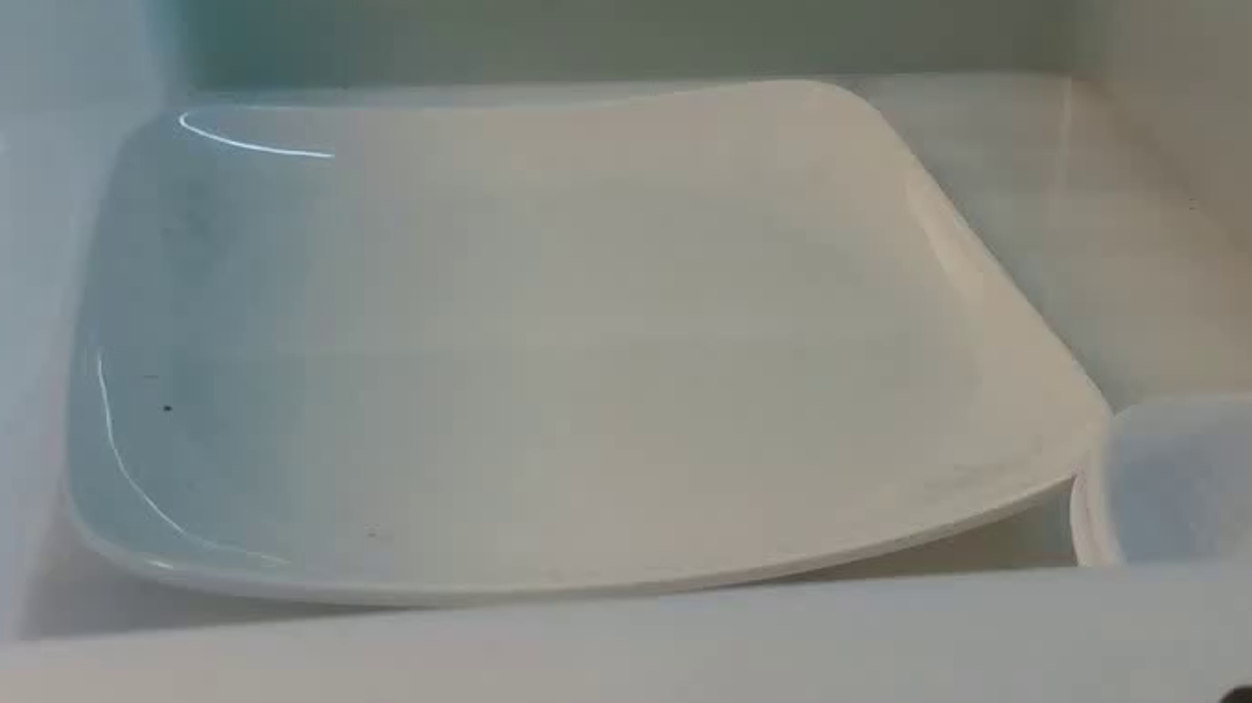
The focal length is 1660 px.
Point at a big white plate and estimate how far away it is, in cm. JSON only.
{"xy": [615, 345], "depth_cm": 44.1}
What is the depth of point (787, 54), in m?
0.606
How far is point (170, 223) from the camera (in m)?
0.485
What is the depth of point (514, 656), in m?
0.137
